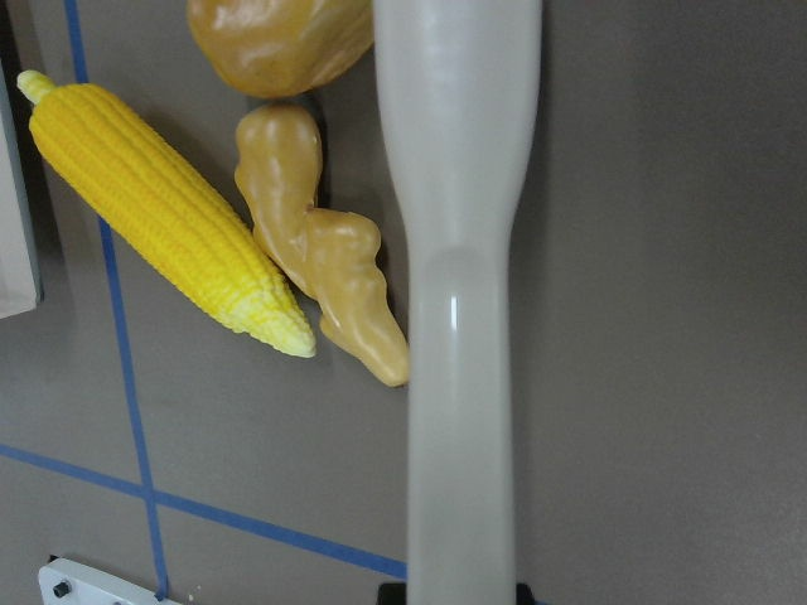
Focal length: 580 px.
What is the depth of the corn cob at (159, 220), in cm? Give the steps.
Physical span ≈ 4.5 cm
Endpoints: (134, 246), (202, 179)
Span in pixels = sqrt((202 - 134)^2 + (246 - 179)^2) = 95 px
Distance from the camera = focal length * physical span / span in pixels = 580 * 4.5 / 95 = 27.5 cm
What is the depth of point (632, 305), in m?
0.219
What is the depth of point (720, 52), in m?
0.189
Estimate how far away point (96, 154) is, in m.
0.273
